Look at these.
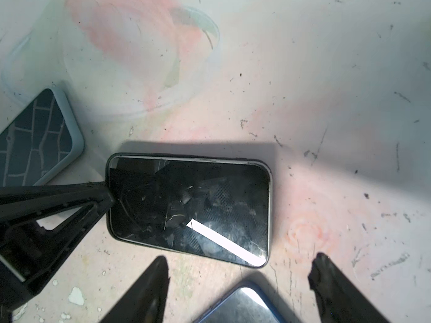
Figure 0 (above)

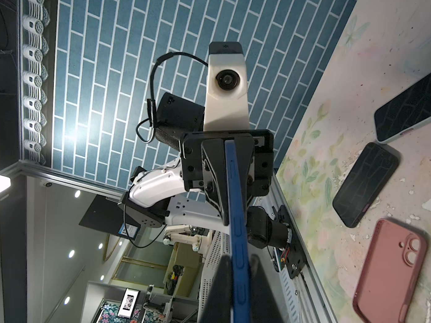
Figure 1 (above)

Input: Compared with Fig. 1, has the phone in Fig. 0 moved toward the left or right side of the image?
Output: left
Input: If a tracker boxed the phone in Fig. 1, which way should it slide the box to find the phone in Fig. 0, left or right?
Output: left
